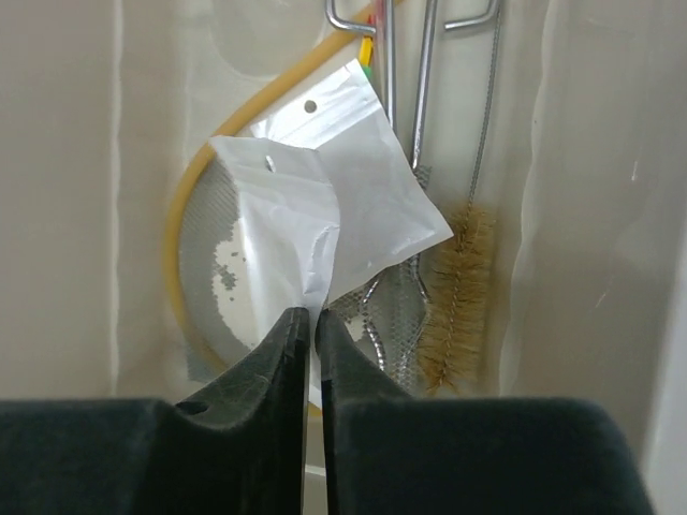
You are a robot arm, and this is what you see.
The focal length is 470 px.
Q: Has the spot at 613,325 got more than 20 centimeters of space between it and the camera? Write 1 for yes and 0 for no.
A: 0
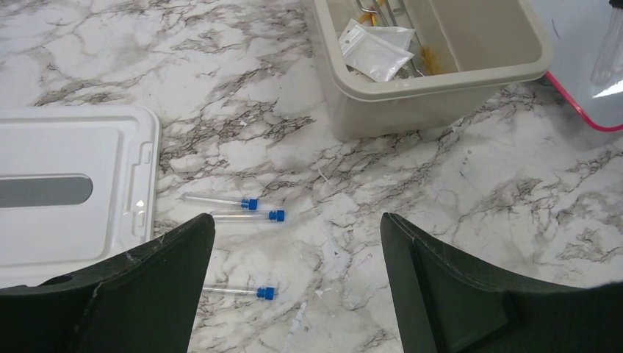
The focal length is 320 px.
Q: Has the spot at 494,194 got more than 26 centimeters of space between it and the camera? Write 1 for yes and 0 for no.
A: 1
